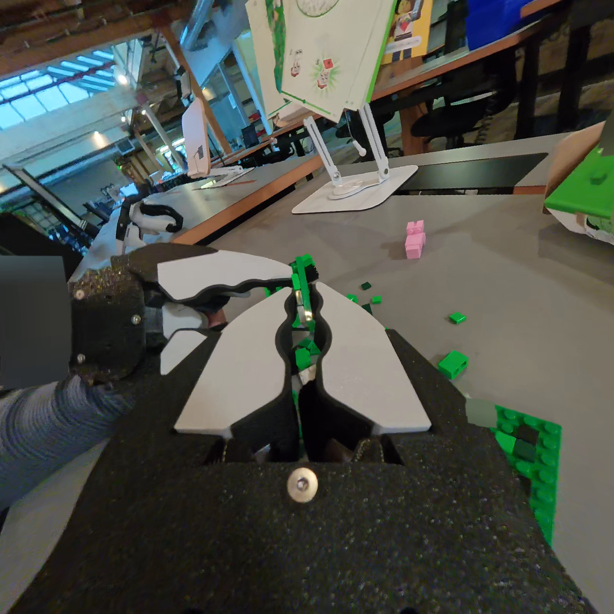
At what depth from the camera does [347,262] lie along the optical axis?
0.325 m

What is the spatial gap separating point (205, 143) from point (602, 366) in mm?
1103

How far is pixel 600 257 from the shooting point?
192mm

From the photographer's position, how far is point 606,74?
2315 mm

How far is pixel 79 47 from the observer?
3.957 m

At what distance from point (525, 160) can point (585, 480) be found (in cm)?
39.5

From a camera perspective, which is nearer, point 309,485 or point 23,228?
point 309,485

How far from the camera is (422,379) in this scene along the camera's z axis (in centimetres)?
7.6

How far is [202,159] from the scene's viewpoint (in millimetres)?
952

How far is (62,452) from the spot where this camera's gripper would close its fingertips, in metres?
0.269

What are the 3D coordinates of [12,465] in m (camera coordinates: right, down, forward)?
(-0.240, 0.129, 0.210)

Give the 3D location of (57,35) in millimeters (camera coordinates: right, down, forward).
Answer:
(-3630, -3951, 3751)

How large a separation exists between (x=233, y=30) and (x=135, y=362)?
715.4 cm

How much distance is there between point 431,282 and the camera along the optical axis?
24.1 cm

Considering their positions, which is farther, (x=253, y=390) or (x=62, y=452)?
(x=62, y=452)

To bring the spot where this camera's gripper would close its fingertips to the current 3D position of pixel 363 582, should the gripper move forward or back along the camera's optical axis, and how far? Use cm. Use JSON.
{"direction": "back", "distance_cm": 10.5}

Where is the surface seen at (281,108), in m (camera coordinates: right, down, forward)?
(-0.046, -0.367, 0.477)

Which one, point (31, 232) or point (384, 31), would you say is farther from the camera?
point (31, 232)

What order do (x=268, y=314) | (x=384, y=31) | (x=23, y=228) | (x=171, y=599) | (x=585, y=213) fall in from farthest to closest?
(x=23, y=228)
(x=384, y=31)
(x=585, y=213)
(x=268, y=314)
(x=171, y=599)

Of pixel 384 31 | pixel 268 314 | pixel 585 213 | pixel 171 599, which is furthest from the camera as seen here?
pixel 384 31

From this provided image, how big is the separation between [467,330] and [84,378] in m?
0.256

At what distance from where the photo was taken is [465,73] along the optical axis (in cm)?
127.2

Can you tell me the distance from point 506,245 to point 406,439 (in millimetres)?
255

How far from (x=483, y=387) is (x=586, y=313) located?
0.280 feet

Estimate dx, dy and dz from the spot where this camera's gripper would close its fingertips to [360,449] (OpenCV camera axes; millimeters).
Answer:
(13, 42, -85)

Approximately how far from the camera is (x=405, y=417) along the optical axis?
6.6 cm

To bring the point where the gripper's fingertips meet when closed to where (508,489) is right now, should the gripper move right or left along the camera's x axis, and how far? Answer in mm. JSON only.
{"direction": "right", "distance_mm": 42}
